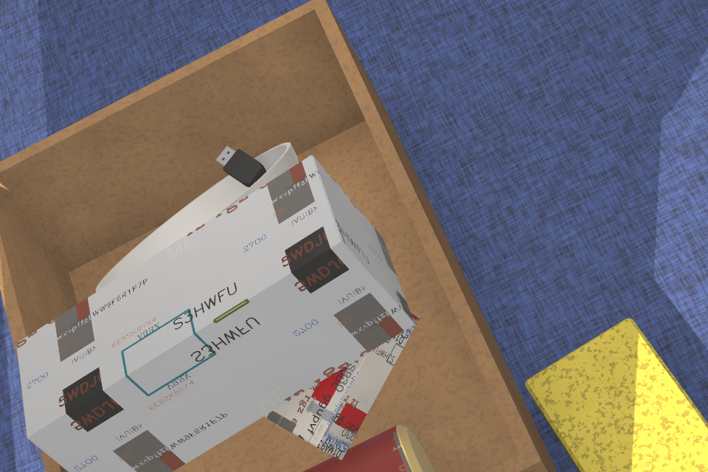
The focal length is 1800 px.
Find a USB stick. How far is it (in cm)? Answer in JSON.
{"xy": [241, 166], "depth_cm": 116.5}
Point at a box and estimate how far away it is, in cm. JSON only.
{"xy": [212, 330], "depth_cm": 96.2}
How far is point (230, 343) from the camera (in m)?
0.97
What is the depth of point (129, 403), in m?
0.98
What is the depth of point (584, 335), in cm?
109.8
